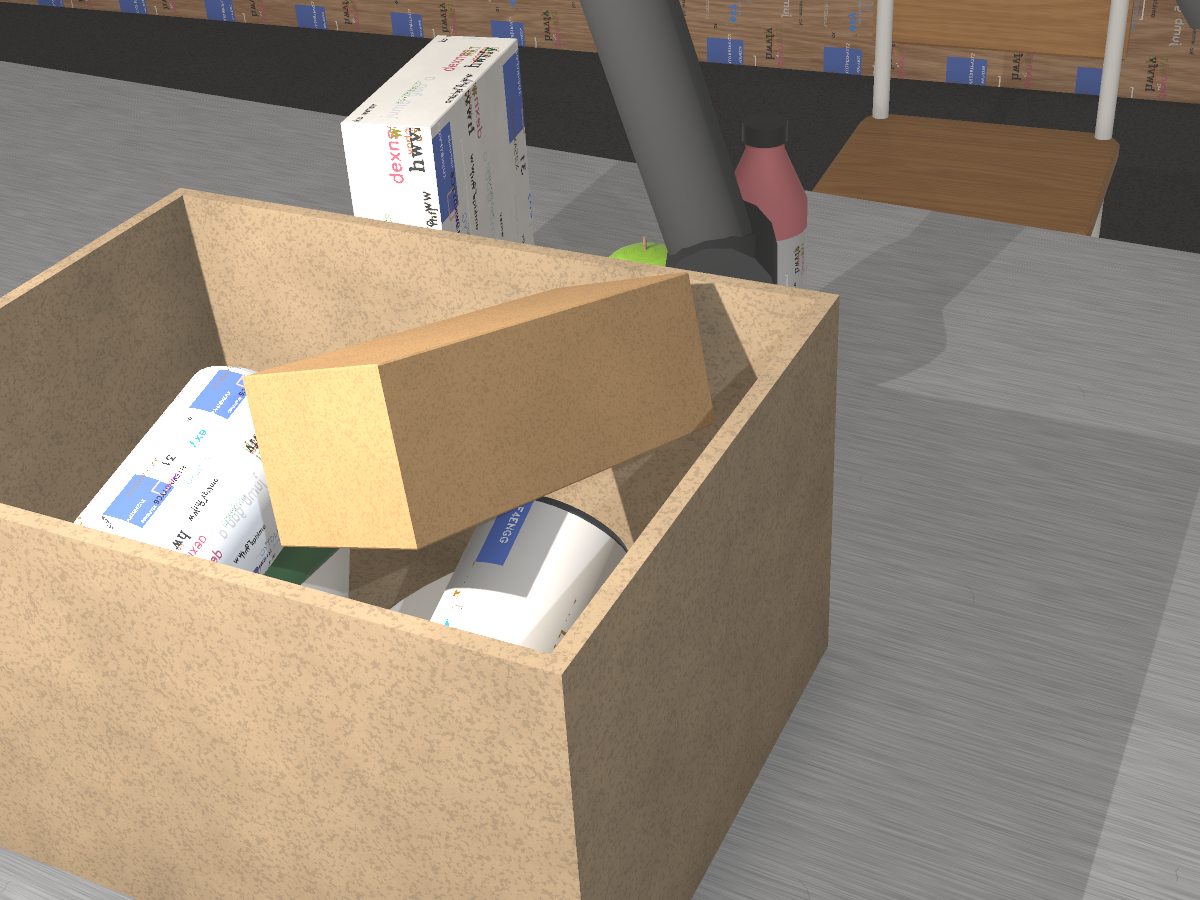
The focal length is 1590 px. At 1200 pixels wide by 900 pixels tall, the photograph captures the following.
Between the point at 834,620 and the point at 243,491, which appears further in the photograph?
the point at 834,620

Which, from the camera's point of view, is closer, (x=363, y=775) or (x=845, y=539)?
(x=363, y=775)

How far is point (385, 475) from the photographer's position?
636 mm

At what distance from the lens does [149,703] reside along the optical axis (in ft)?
2.19

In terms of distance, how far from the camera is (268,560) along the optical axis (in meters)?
0.75

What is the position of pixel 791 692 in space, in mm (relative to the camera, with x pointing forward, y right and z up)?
(835, 101, -127)

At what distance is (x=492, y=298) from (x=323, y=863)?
32.0cm

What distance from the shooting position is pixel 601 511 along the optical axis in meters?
0.90

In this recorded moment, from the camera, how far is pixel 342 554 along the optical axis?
886 millimetres

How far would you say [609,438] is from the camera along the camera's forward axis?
2.380 feet

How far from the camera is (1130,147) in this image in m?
3.78

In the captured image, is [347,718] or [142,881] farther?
[142,881]

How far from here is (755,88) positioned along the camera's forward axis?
13.921 feet

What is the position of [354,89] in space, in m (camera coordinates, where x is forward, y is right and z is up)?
(4.401, -0.680, 0.999)

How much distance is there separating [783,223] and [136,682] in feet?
1.88

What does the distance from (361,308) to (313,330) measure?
42mm

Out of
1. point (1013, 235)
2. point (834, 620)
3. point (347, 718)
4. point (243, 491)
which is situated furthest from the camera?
point (1013, 235)

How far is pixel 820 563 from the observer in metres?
0.84

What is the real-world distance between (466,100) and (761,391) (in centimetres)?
45.2

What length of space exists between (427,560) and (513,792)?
392 millimetres

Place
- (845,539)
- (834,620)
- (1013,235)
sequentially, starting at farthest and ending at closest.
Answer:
1. (1013,235)
2. (845,539)
3. (834,620)

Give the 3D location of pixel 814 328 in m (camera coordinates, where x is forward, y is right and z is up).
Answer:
(0.742, 0.100, 0.057)

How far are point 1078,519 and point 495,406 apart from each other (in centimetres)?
46.0
